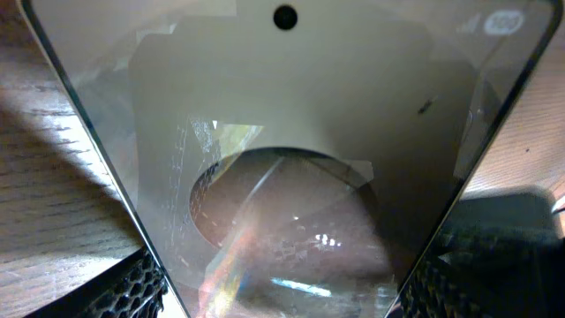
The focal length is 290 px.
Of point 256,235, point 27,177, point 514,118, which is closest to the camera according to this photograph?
point 27,177

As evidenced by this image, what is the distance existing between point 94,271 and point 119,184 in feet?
0.126

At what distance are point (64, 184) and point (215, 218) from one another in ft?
0.119

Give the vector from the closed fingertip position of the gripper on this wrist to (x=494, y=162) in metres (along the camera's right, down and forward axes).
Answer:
(0.150, -0.032, 0.106)

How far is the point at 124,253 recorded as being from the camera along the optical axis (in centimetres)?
8.9

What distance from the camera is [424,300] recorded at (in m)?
0.079

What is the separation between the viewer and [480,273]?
115 mm

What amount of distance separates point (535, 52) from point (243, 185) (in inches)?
2.85

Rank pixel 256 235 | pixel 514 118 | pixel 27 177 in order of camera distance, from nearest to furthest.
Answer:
pixel 27 177
pixel 256 235
pixel 514 118

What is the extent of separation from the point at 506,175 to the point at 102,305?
0.928 ft

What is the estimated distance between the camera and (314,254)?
0.087 meters

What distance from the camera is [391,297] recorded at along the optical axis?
0.099m

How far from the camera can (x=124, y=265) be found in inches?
2.92

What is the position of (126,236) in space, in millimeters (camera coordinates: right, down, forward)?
(-47, 23, 85)

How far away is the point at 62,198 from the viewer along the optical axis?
0.224 ft

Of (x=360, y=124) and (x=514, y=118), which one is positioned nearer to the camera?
(x=360, y=124)

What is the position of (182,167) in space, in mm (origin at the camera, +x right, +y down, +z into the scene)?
(-25, 2, 69)

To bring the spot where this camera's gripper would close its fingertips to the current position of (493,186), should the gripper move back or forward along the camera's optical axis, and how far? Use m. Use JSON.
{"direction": "forward", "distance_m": 0.145}

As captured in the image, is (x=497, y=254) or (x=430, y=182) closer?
(x=430, y=182)

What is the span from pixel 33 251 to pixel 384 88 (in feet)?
0.313

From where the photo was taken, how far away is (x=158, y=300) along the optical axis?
89 mm

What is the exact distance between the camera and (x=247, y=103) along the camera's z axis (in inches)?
2.45

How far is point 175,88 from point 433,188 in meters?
0.068

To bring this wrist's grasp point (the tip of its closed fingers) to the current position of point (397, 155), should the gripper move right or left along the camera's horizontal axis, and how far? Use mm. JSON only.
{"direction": "right", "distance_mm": 28}

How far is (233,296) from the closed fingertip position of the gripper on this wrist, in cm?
2.1

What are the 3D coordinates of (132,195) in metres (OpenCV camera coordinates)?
(-0.038, 0.009, 0.072)
